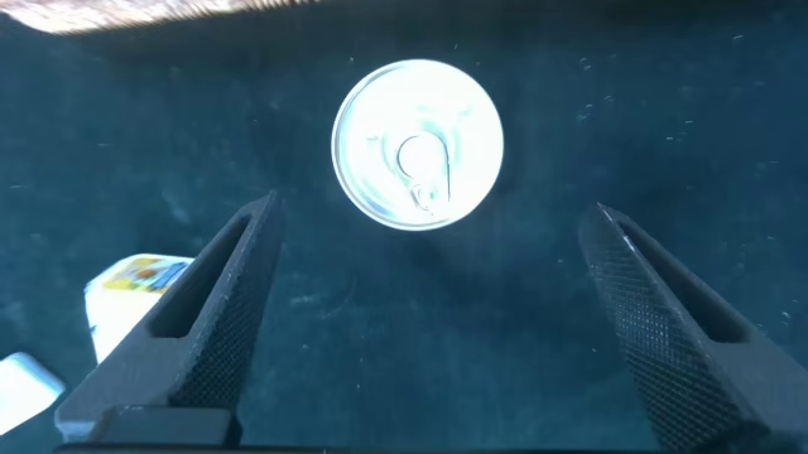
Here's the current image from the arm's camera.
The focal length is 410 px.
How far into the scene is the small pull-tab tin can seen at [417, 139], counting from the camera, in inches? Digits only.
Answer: 6.2
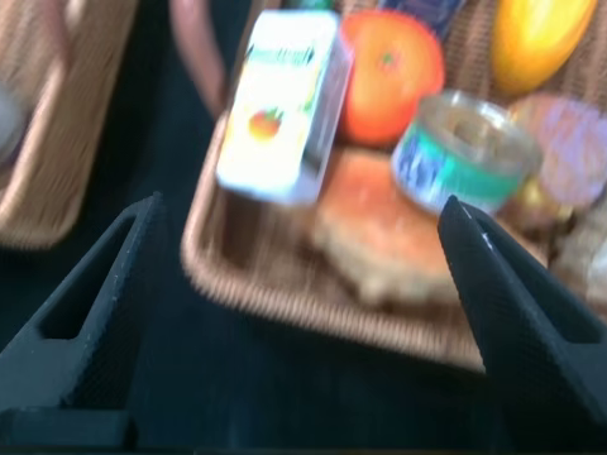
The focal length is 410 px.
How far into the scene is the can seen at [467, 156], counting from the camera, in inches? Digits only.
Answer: 7.4
